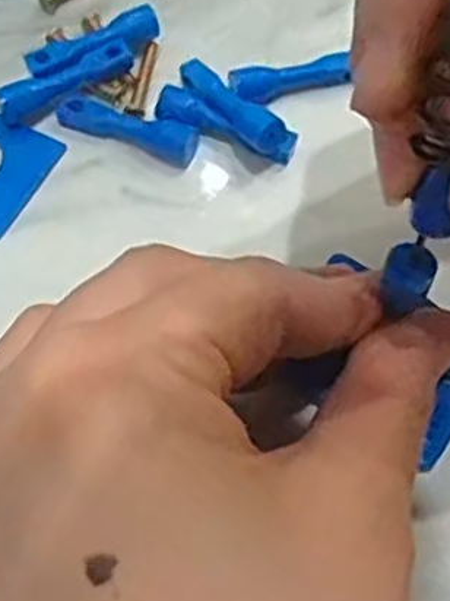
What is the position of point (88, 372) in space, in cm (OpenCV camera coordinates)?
(-1.9, 1.0, 13.1)

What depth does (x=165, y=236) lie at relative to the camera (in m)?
0.233

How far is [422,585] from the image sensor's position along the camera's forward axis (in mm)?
195

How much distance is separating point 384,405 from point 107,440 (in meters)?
0.061

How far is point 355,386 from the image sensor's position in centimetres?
17.0

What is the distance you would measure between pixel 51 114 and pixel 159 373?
0.129m

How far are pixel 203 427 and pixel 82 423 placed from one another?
19 mm

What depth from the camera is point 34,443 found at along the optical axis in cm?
12.9

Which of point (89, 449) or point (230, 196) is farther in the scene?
point (230, 196)

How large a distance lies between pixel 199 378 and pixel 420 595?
85mm

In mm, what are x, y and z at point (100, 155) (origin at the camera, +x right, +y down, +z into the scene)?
(-32, -38, 240)

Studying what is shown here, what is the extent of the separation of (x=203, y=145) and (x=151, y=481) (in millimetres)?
131

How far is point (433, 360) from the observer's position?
0.185 meters

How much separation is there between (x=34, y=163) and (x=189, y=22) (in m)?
0.061

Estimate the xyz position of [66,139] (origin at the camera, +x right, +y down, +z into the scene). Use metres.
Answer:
(-0.041, -0.042, 0.241)

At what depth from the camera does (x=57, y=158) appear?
0.240m

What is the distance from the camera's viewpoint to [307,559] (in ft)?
0.455

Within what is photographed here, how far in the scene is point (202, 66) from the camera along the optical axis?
24.4 centimetres

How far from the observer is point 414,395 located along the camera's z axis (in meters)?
0.175
